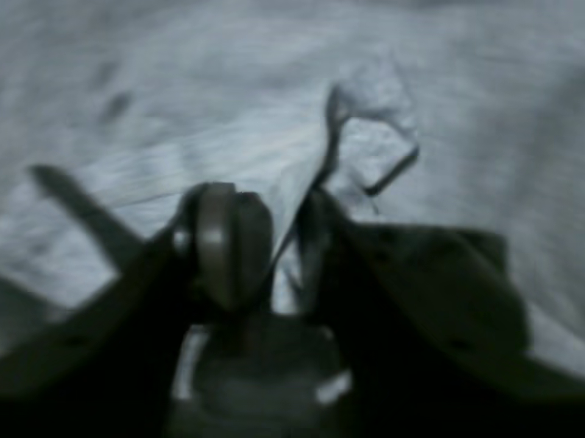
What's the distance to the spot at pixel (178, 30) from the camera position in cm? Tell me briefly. About 14.9 centimetres.
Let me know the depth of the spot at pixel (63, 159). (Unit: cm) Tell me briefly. 15.1 centimetres from the camera.
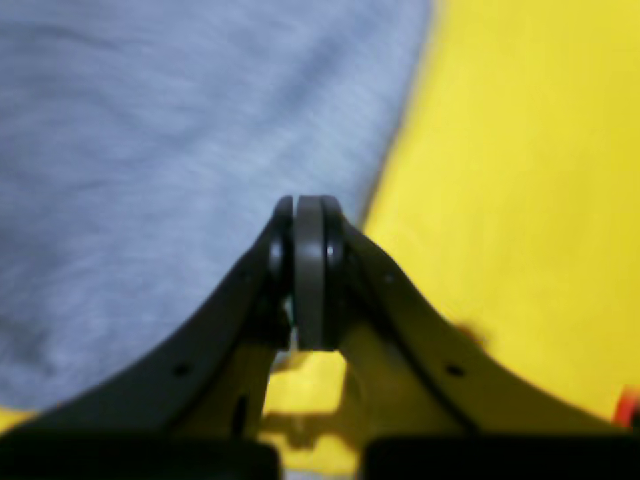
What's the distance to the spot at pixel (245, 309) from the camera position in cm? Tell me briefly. About 7.2 centimetres.
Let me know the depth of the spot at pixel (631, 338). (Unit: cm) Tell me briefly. 23.0 centimetres from the camera.
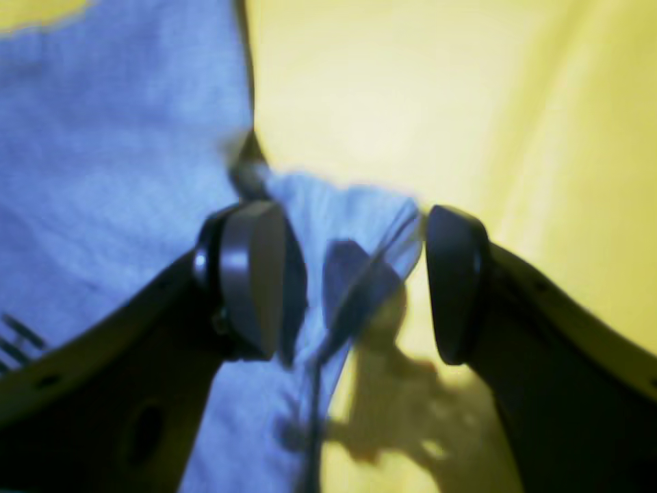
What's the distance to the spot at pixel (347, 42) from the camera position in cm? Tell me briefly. About 19.2 centimetres.
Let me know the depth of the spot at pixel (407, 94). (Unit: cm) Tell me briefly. 18.5 centimetres from the camera.
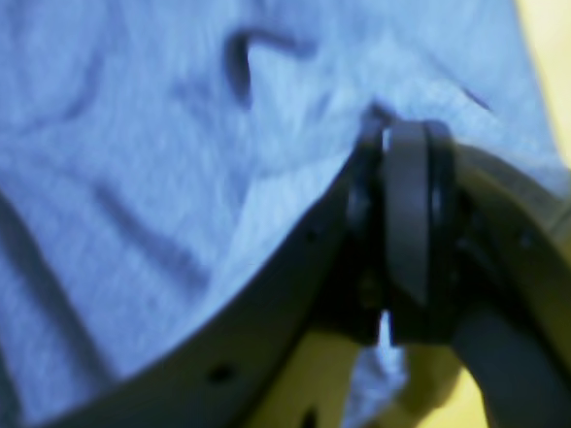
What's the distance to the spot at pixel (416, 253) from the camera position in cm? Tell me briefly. About 9.0 centimetres.
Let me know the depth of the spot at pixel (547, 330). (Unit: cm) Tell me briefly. 6.1 centimetres from the camera.
